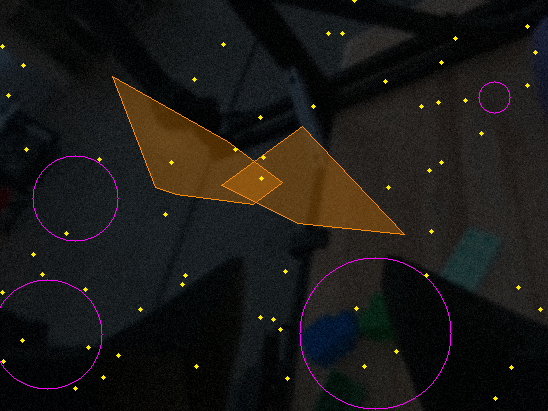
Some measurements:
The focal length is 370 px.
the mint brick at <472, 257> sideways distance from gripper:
right by 0.166 m
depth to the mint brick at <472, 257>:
0.332 m
